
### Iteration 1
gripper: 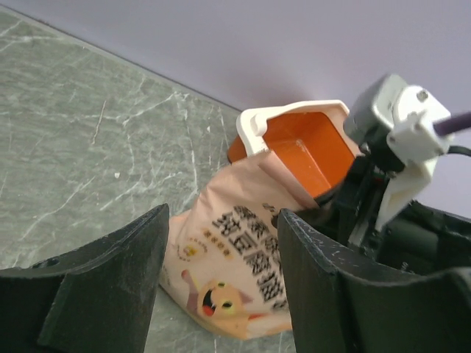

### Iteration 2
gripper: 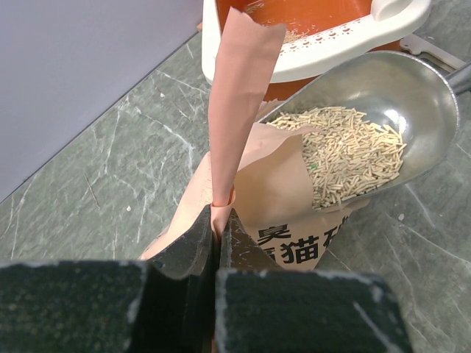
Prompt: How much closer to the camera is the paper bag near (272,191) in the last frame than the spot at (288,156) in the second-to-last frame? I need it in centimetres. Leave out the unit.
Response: 60.9

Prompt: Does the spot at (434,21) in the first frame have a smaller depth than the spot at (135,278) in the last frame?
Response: No.


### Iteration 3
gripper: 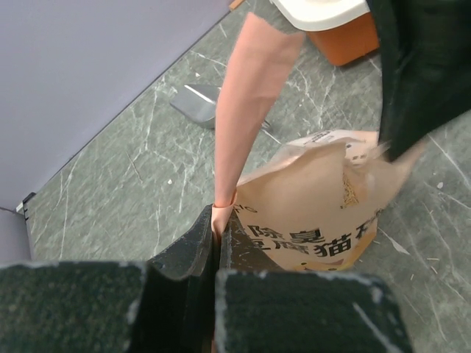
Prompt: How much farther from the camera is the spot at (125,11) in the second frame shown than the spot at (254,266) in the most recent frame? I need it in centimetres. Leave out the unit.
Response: 50.5

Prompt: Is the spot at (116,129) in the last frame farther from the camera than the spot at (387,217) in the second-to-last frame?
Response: Yes.

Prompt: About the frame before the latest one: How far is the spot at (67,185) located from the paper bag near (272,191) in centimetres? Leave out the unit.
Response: 53.9

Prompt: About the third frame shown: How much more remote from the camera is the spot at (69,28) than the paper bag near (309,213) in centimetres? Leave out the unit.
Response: 37.0

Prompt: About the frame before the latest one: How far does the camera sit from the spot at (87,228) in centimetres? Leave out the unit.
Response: 49.3

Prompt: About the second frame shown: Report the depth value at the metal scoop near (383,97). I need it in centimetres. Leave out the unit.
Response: 18.9

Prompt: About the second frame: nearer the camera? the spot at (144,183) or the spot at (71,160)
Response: spot at (144,183)

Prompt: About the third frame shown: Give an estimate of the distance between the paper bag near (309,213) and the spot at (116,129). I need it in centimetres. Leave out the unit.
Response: 59.1

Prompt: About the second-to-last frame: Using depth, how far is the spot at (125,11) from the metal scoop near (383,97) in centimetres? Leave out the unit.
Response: 58.1

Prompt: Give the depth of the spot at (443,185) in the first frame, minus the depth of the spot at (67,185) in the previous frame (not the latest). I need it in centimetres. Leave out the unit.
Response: 22.9

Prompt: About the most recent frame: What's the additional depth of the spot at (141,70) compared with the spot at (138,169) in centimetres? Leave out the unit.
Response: 10.9

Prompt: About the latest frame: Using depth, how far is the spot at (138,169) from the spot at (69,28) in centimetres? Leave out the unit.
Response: 30.1

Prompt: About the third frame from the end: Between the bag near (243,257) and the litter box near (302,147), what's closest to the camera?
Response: bag

